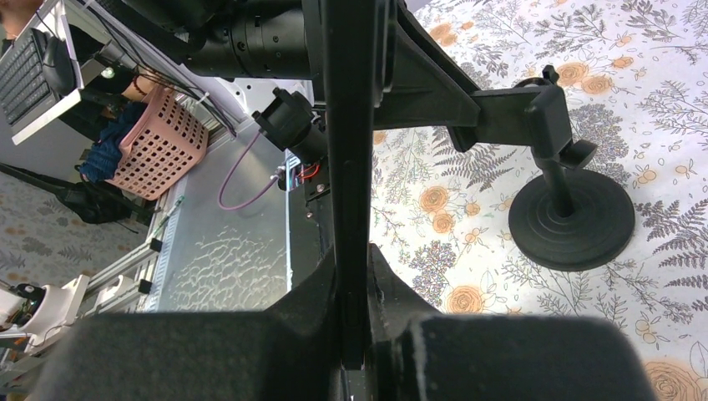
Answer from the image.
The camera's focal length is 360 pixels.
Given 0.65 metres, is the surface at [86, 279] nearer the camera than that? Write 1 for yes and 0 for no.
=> 0
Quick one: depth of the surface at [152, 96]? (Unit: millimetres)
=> Around 862 millimetres.
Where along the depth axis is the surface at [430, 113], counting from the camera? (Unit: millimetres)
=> It's roughly 231 millimetres from the lens.
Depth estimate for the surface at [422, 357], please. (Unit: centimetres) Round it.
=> 3 centimetres or so.
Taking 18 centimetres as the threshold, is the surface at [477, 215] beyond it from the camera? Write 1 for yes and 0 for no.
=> 1
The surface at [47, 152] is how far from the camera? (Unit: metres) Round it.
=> Looks like 2.00 metres.
